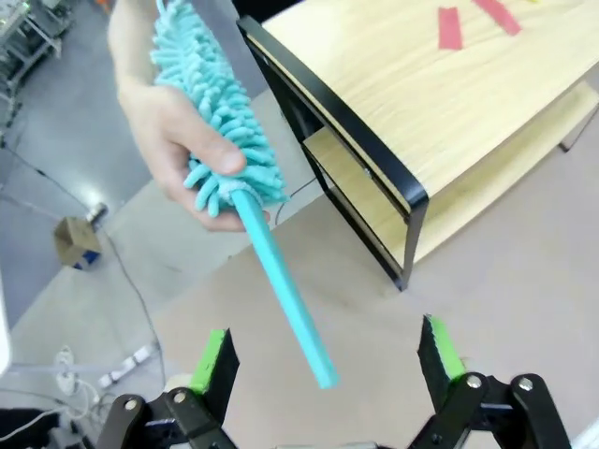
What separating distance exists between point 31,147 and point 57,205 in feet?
3.374

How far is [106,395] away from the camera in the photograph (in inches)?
60.25

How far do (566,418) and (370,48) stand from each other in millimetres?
571

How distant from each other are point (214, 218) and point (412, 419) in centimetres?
40.2

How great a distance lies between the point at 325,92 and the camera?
0.185 meters

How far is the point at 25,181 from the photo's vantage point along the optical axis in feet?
7.119

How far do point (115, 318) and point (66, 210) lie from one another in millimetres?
859

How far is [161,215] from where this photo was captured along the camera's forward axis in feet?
5.860

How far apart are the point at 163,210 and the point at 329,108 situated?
5.900 feet

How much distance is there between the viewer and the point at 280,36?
0.770 feet

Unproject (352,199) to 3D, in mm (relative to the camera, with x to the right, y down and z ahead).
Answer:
(55, -34, 372)

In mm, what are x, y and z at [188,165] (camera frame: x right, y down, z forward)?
(-92, -52, 260)

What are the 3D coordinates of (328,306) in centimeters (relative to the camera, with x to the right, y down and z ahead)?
(3.9, 11.6, 50.7)

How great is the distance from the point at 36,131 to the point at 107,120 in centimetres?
113.4

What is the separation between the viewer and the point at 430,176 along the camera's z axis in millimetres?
173

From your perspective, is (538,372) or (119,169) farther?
(119,169)

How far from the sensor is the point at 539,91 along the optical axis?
0.168m

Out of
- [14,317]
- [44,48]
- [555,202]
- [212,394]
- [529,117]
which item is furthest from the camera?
[44,48]

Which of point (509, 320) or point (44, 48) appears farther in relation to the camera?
point (44, 48)

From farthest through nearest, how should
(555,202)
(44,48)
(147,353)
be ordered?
(44,48)
(147,353)
(555,202)

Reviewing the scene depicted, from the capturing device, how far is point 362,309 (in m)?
0.491

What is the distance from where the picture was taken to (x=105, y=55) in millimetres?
2381

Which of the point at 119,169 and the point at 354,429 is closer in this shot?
the point at 354,429
